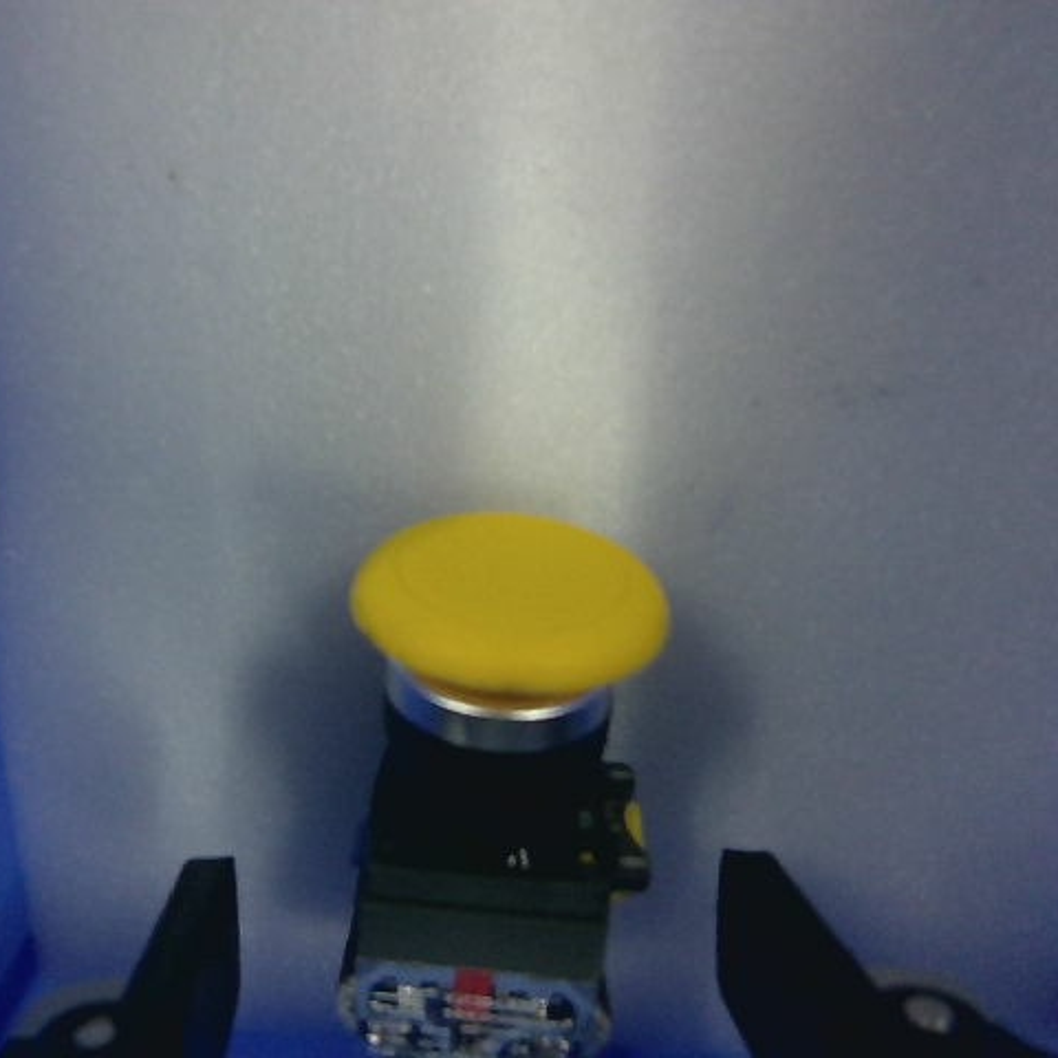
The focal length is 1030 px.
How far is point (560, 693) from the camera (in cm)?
12.0
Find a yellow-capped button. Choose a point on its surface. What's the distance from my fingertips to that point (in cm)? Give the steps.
Where the fingertips would meet: at (474, 898), depth ≈ 16.0 cm
Yellow-capped button: at (519, 611), depth ≈ 12.4 cm
Forward = object depth − fingertip depth = 12.4 − 16.0 = -3.6 cm
Right of the fingertips ≈ 0.3 cm
Down from the fingertips ≈ -4.8 cm
Straight-line distance = √(forward² + right² + down²) = √((-3.6)² + 0.3² + (-4.8)²) = 6.0 cm
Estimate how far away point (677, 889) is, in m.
0.166
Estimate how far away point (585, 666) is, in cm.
11.8
